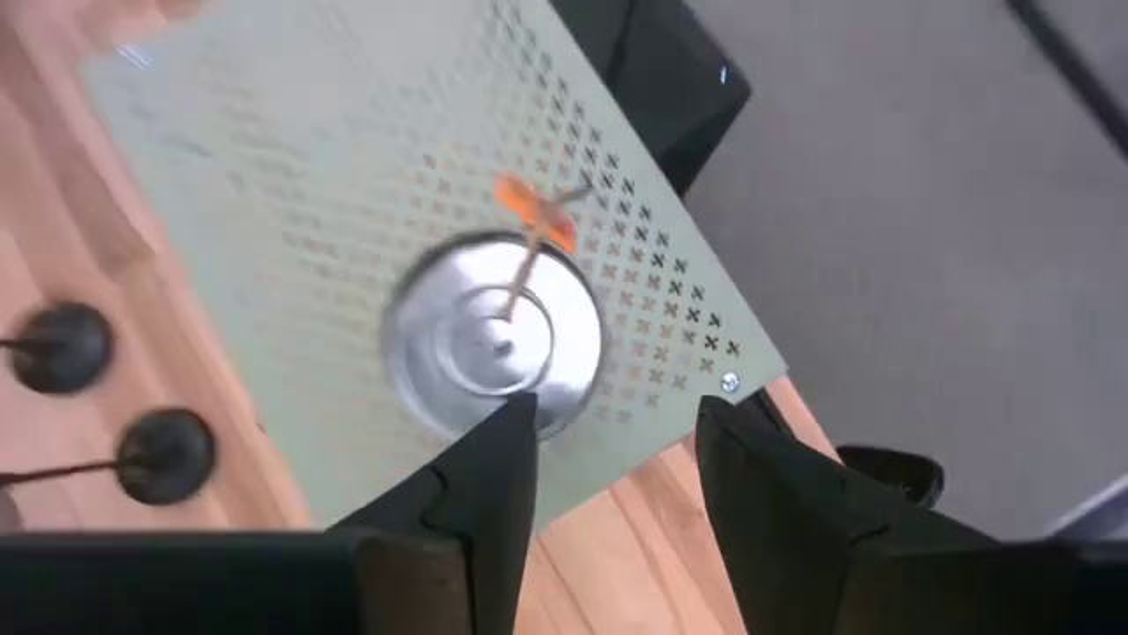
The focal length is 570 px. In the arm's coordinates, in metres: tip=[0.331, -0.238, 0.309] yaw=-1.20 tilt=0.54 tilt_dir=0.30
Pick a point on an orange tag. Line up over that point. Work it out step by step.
Orange tag: pixel (515, 194)
Spot straight below the gripper: (571, 423)
Gap right in the picture ≈ -0.029 m
Gap up in the picture ≈ 0.112 m
Picture right, in the arm's axes = (cos(yaw), sin(yaw)) = (cos(-1.20), sin(-1.20)) = (0.362, -0.932)
Picture up, in the arm's axes = (-sin(yaw), cos(yaw)) = (0.932, 0.362)
Move = gap right · picture right + gap up · picture up = -0.029 · (0.362, -0.932) + 0.112 · (0.932, 0.362) = (0.094, 0.068) m
New position = tip + move = (0.331, -0.238) + (0.094, 0.068) = (0.425, -0.170) m
Distance to move = √(0.094² + 0.068²) = 0.116 m
Lined up already (within 0.02 m)? 0.116 ≥ 0.02, so no
